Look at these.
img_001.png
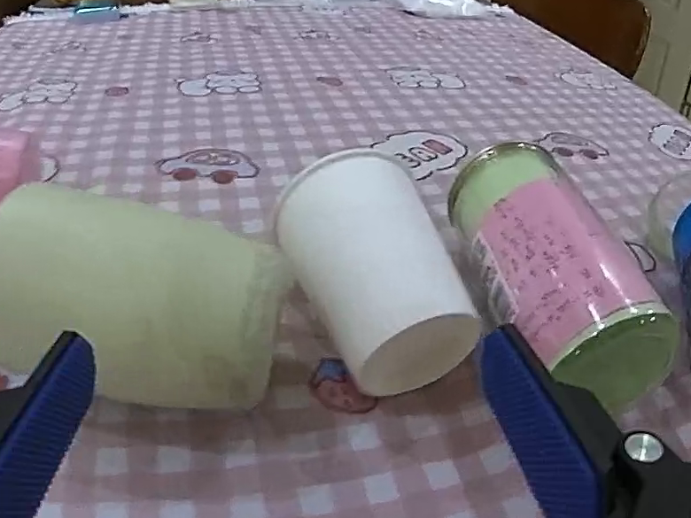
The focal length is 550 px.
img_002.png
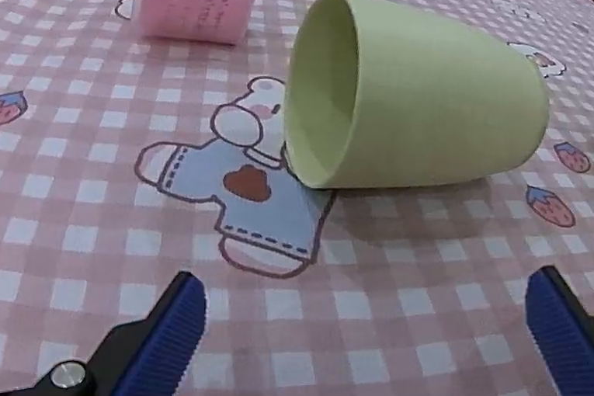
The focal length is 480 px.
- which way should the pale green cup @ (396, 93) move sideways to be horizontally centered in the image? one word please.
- Left.
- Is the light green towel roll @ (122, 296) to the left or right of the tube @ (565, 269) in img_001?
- Left.
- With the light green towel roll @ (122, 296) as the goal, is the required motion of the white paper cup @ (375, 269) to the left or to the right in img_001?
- Left.
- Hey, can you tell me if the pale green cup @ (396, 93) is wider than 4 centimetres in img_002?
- Yes.
